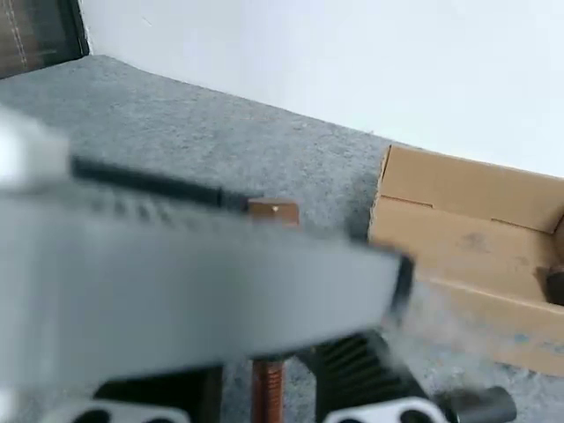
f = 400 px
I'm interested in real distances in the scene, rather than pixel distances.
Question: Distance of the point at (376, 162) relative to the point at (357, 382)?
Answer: 37.3 cm

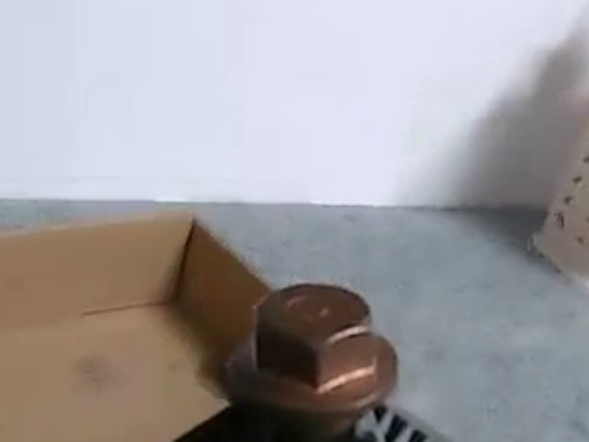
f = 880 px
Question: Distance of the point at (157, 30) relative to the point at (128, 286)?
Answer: 14.3 cm

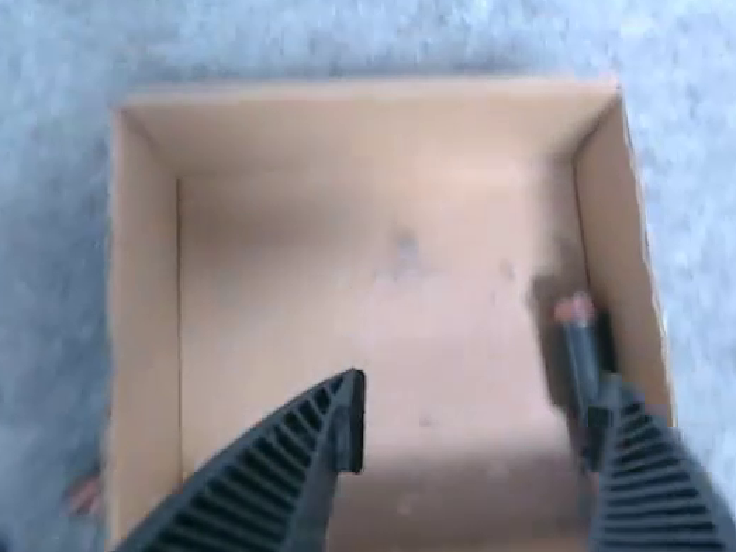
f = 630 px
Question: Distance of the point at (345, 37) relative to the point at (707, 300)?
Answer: 17.2 cm

